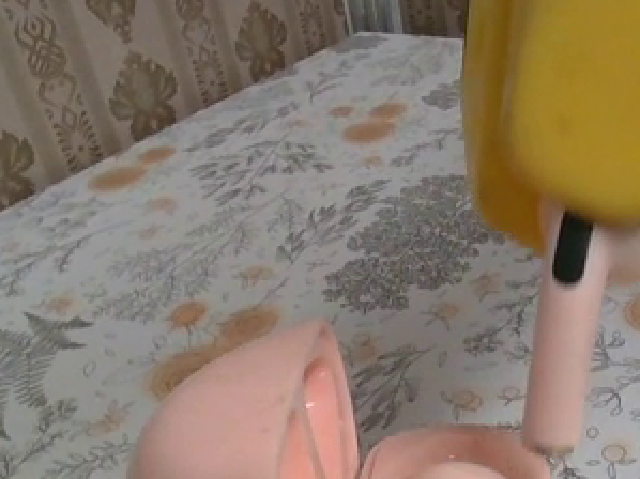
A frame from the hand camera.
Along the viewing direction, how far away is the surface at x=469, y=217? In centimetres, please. about 48.2 centimetres
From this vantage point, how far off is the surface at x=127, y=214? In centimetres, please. about 57.0 centimetres
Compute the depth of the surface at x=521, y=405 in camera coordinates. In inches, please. about 13.1 inches
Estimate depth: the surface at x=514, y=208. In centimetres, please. about 8.6 centimetres
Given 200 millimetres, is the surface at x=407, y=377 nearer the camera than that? nope
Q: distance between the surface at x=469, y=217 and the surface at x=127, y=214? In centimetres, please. about 22.8 centimetres
